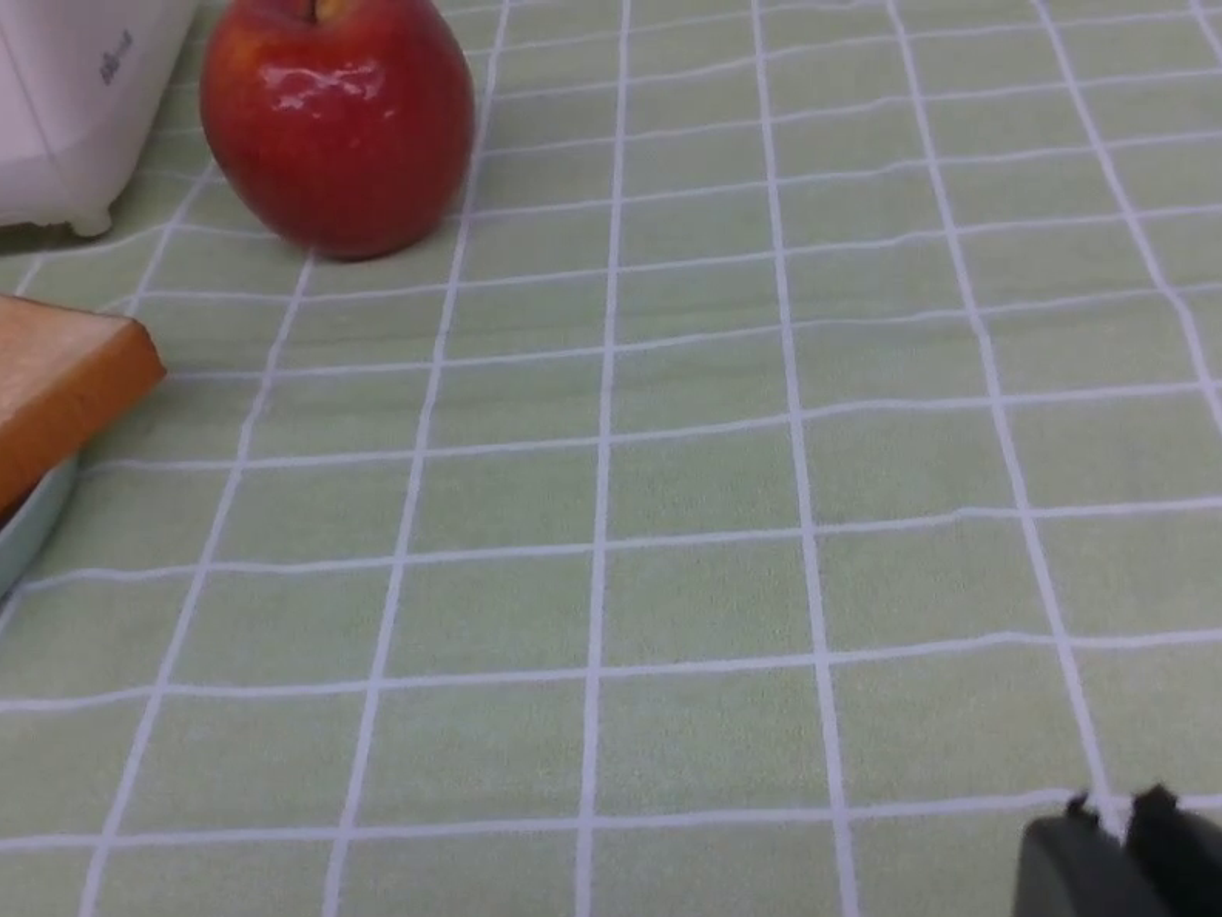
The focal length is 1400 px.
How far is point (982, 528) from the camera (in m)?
0.309
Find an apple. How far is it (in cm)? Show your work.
Location: (338, 118)
Endpoints: (204, 130), (475, 130)
Size in pixels = 475 - 204 = 271 px
True size ≈ 7.8 cm
Depth = focal length × true size / size in pixels = 1400 × 7.8 / 271 = 40.3 cm
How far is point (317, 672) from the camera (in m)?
0.309
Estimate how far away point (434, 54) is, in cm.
39.4
